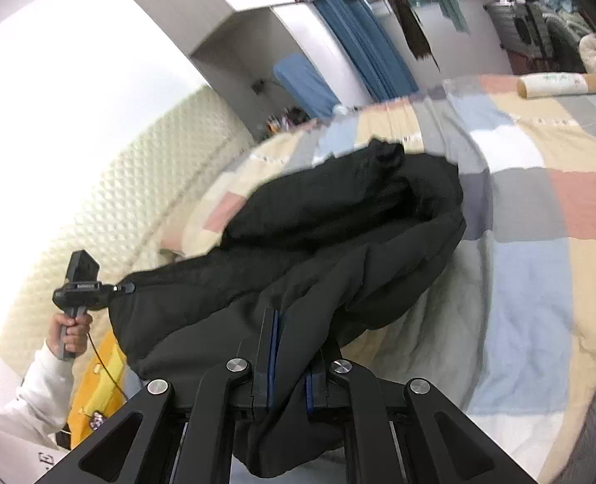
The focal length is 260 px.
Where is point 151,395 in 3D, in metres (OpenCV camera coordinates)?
(-0.042, 0.045, 0.056)

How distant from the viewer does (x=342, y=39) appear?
1566 mm

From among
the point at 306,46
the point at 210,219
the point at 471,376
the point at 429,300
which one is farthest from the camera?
the point at 306,46

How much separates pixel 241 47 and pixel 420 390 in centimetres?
183.9

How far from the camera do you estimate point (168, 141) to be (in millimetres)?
1020

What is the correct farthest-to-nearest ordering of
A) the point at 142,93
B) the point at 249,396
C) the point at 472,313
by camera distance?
the point at 142,93 → the point at 472,313 → the point at 249,396

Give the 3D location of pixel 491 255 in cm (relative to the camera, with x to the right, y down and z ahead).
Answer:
(26.8, 1.6, 27.9)

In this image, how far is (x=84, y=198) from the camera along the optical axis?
755 millimetres

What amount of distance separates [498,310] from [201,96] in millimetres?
1466

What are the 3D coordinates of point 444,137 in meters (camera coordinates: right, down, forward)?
(0.372, -0.265, 0.532)

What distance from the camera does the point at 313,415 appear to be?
65 millimetres

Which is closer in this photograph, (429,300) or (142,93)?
(429,300)

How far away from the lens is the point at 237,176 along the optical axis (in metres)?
0.96

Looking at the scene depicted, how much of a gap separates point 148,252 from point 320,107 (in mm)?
1095

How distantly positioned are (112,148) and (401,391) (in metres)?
1.30

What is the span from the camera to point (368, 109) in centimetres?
88.3

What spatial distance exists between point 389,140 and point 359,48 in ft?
5.08

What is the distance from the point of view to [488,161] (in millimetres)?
396

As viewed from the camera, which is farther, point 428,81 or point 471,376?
point 428,81

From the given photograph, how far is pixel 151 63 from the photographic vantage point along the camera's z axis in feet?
3.26

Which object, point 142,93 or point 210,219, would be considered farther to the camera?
point 142,93

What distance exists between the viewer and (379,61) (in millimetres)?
1604

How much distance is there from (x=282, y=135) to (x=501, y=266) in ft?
3.41
